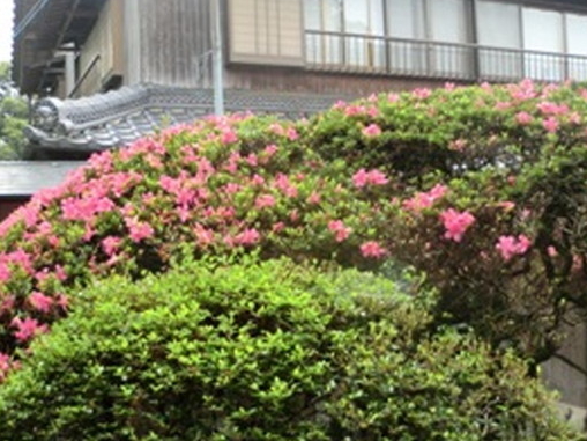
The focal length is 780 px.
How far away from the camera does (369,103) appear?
554 cm

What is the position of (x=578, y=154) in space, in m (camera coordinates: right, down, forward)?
(1.72, -0.40, 4.65)

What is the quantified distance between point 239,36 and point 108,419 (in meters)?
11.0

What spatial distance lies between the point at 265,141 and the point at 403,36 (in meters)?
10.3

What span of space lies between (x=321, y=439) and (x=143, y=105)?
33.3 feet

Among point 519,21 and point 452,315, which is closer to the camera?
point 452,315

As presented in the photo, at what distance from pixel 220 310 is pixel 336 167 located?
1901mm

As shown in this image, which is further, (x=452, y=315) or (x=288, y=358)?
(x=452, y=315)

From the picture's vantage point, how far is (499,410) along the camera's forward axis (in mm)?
3253

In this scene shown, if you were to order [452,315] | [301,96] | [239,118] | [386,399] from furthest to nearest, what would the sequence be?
[301,96], [239,118], [452,315], [386,399]

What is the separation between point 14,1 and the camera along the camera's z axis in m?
19.0

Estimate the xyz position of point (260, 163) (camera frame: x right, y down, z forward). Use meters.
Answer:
(-0.22, -0.38, 5.24)

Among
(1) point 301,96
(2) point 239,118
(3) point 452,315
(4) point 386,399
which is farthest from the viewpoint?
(1) point 301,96

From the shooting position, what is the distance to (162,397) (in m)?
3.12

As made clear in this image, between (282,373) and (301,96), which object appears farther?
(301,96)

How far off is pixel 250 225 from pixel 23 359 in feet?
4.79

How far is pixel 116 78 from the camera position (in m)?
14.5

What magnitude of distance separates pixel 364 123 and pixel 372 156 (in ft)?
0.91

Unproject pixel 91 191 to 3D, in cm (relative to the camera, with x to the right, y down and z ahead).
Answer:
(-132, -19, 515)

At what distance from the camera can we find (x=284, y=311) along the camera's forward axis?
11.0 ft

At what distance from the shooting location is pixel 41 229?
4929 millimetres

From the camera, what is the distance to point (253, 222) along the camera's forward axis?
180 inches

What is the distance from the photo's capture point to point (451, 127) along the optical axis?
4963mm
